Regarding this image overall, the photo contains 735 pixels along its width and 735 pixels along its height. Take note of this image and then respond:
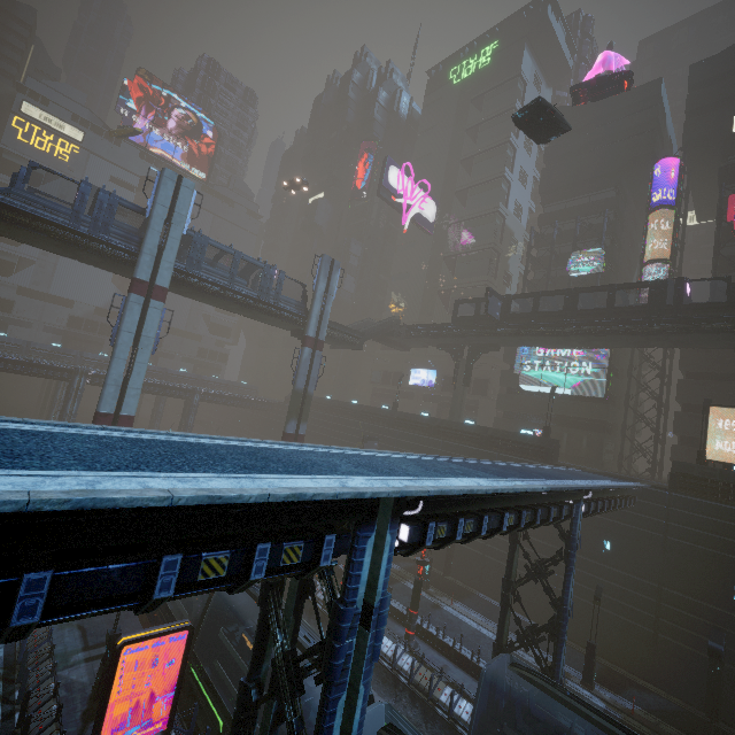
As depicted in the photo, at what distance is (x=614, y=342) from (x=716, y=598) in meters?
18.7

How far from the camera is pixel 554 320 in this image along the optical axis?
32.8 metres

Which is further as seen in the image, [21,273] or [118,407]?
[21,273]

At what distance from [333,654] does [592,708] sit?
1155 cm

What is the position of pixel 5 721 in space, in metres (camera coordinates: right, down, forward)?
(-13.16, 12.87, 13.35)

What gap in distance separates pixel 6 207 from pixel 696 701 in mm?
49497

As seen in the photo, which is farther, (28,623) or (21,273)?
(21,273)

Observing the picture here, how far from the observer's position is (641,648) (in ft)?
78.5

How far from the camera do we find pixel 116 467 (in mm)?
4953

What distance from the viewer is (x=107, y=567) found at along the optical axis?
4402 millimetres

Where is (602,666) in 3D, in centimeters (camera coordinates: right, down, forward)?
(1539, 1960, 2408)

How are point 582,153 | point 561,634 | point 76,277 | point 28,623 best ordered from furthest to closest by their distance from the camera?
point 76,277
point 582,153
point 561,634
point 28,623

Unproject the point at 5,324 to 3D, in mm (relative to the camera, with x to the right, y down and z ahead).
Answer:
(-66797, -7939, 67750)

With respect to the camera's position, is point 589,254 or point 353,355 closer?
point 589,254

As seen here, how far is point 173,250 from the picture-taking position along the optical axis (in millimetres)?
25922

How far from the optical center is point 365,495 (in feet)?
20.9

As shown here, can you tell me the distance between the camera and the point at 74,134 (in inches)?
2872

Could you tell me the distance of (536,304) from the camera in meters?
34.2

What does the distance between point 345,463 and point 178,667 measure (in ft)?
37.0

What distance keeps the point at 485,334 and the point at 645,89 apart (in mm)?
33874

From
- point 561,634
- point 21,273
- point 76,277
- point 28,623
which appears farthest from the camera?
point 76,277

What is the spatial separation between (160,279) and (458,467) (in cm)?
2353

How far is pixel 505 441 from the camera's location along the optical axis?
33562 millimetres
